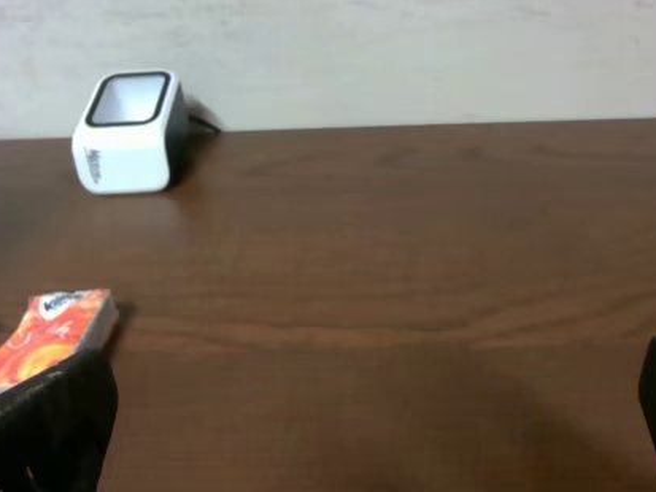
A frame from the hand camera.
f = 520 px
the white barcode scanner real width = 10 centimeters
